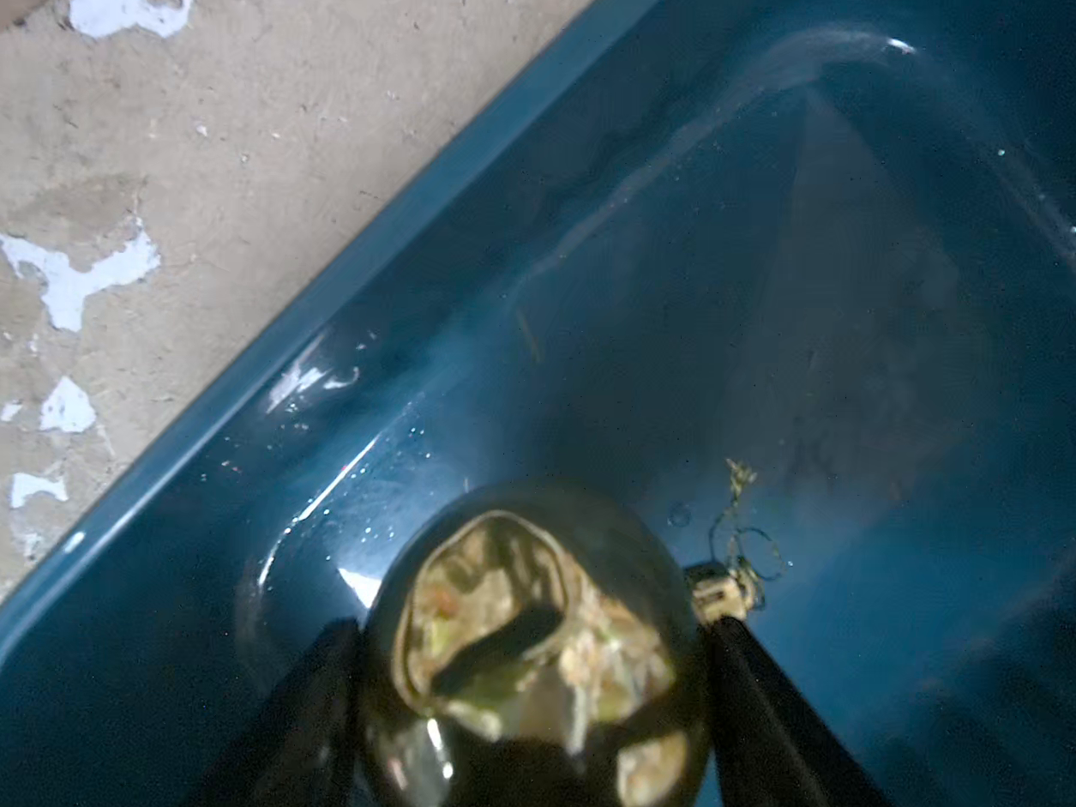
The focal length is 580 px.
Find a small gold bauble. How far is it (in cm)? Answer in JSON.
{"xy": [533, 695], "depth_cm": 7.4}
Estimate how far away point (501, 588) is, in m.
0.080
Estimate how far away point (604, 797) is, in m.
0.073
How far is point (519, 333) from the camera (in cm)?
13.9
